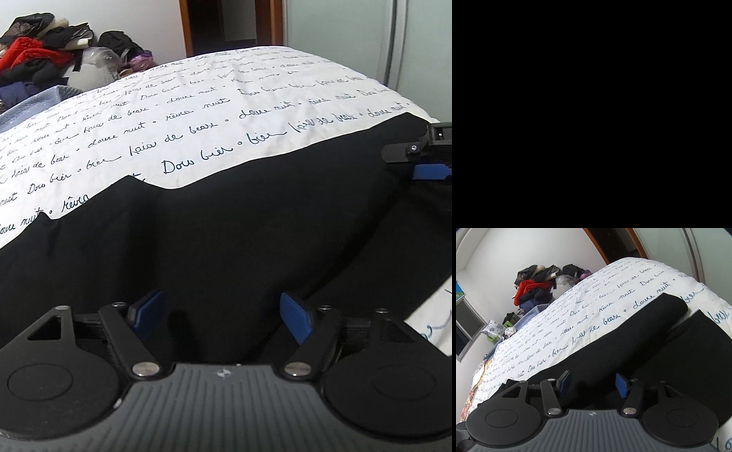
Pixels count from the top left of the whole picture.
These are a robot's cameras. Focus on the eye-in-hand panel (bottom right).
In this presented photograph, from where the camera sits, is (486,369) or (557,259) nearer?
(486,369)

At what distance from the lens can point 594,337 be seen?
0.26 m

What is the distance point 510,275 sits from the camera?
2.01 metres

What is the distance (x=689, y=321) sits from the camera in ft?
0.45

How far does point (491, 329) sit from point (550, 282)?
5.285ft

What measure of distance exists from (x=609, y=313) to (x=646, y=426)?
0.26 metres

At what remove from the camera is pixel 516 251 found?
169.4cm

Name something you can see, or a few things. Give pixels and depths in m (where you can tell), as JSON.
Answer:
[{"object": "window", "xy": [466, 329]}, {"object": "black pants", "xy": [654, 352], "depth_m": 0.149}]

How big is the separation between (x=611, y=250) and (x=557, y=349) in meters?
2.96

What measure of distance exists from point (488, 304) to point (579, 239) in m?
2.61

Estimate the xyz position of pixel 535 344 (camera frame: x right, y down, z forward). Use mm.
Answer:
(-216, -2, 446)

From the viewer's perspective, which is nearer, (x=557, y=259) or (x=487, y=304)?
(x=557, y=259)

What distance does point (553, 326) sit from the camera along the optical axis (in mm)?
449

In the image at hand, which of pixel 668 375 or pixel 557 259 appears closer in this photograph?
pixel 668 375

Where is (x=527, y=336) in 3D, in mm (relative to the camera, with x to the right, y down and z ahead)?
(-336, -41, 588)

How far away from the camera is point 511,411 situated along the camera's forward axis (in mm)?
49

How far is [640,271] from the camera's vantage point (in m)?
0.33

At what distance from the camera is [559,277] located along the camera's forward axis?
1.86 metres
